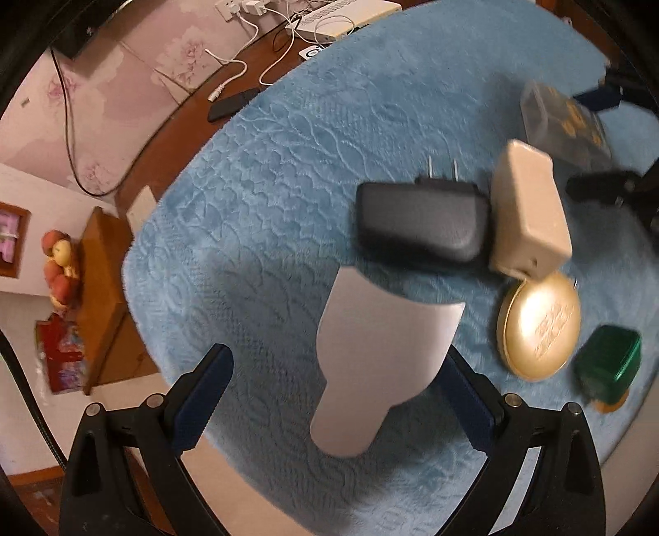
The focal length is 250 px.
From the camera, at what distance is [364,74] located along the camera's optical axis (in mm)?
131

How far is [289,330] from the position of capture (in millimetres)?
125

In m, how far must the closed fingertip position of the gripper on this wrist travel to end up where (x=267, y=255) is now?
0.057

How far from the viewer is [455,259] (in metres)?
0.091

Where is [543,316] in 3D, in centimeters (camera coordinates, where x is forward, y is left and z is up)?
(8.4, -9.6, -1.9)

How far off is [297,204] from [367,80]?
10.1 centimetres

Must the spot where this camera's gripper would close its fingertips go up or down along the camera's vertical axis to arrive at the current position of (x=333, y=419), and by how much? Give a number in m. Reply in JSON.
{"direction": "down", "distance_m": 0.027}

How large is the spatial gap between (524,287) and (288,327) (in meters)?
0.116

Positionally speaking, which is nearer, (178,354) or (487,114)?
(487,114)

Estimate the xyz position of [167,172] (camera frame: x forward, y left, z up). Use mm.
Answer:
(571, 467, 294)

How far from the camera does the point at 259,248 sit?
0.437 ft

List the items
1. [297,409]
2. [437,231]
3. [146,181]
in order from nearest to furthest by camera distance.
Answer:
[437,231], [297,409], [146,181]

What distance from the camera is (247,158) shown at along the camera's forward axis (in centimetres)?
14.2

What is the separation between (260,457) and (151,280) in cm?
14.2

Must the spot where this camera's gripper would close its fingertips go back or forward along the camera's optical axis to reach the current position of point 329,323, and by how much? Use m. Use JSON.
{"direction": "back", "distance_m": 0.031}

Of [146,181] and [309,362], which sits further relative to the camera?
[146,181]

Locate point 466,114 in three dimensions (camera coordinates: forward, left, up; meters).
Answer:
(0.115, -0.083, 0.099)

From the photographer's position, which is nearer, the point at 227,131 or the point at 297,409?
the point at 297,409

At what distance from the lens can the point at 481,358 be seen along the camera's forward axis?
104 mm

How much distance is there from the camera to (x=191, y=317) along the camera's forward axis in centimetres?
14.0

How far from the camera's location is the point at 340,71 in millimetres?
135

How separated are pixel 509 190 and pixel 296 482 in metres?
0.188

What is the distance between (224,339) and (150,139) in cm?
90.9

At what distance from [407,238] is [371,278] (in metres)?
0.031

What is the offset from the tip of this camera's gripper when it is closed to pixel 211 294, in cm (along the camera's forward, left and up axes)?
(0.7, 7.0, 2.4)

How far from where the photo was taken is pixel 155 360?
0.146 meters

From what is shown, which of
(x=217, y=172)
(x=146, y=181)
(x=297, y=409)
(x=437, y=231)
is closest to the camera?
(x=437, y=231)
